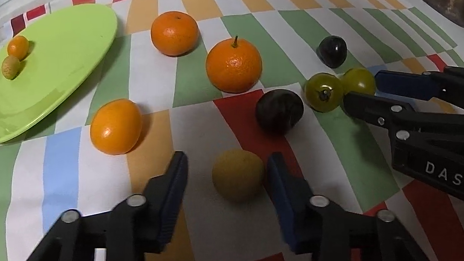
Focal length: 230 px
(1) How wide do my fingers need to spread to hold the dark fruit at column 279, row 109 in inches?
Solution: Approximately 1.2 inches.
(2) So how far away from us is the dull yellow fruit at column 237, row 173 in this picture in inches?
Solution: Approximately 4.3 inches.
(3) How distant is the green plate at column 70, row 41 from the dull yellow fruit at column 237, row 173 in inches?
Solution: Approximately 9.4 inches.
